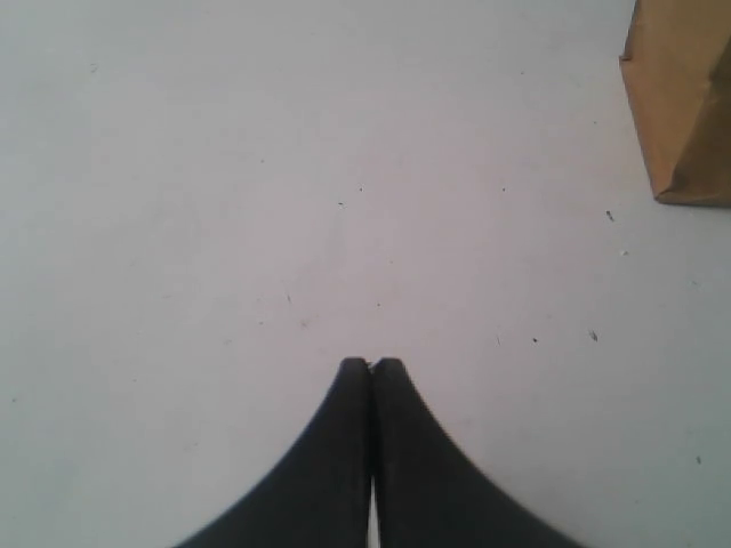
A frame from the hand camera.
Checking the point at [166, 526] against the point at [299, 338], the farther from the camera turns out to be the point at [299, 338].
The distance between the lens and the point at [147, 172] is 32.7 centimetres.
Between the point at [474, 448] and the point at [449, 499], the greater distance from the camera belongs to the point at [474, 448].
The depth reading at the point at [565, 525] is 18.5 centimetres.
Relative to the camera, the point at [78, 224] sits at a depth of 30.2 centimetres.
